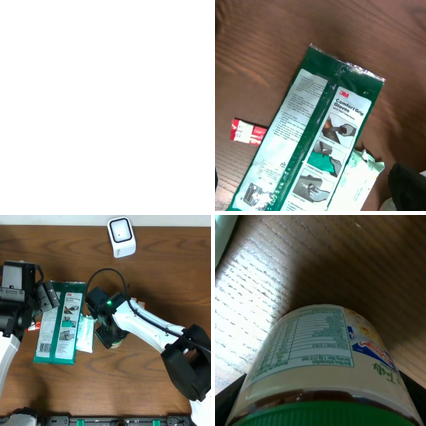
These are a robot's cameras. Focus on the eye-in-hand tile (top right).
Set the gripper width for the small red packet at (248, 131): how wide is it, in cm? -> I'd estimate 3.3 cm.
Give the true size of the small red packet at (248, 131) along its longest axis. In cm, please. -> About 5.3 cm.
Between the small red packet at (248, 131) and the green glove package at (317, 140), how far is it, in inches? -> 4.4 in or so.
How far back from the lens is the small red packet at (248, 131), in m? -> Depth: 0.304 m.
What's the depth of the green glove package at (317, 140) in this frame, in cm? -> About 29.3 cm from the camera.
